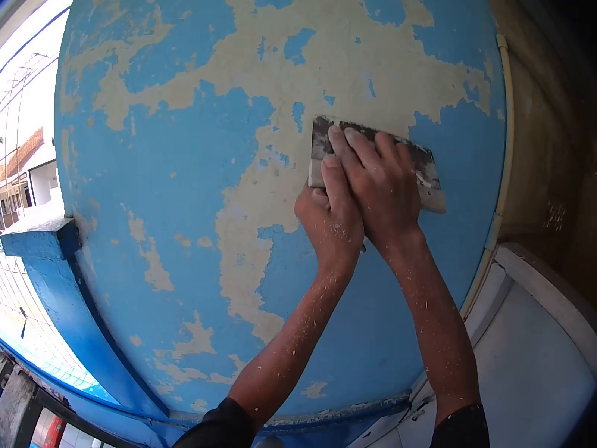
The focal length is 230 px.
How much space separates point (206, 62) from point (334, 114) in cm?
18.6

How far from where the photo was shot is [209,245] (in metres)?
0.325

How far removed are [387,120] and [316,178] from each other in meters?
0.164

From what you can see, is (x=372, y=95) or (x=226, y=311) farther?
(x=226, y=311)

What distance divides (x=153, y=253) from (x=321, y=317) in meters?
0.273

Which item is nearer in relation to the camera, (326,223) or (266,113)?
(326,223)

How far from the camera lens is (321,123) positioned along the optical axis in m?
0.280

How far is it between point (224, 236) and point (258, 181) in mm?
96

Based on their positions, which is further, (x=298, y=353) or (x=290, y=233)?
(x=290, y=233)

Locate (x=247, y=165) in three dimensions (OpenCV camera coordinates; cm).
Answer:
(-6.6, -7.8, 29.4)

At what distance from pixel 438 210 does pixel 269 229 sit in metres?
0.243

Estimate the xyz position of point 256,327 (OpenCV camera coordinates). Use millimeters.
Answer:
(-77, 197, 400)

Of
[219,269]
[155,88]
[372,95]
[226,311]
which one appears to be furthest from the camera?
[226,311]

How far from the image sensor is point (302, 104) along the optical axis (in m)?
0.274

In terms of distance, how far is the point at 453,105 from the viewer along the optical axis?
29.8cm

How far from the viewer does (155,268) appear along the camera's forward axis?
12.65 inches

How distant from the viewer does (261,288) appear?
37.0cm

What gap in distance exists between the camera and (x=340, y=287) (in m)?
0.249

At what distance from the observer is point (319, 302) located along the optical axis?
0.798ft

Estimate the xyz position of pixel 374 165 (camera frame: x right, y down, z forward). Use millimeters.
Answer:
(77, -60, 219)

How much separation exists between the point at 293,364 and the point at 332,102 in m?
0.345

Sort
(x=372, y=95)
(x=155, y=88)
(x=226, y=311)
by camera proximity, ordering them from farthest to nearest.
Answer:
(x=226, y=311)
(x=372, y=95)
(x=155, y=88)

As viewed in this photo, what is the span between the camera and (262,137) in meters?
0.284
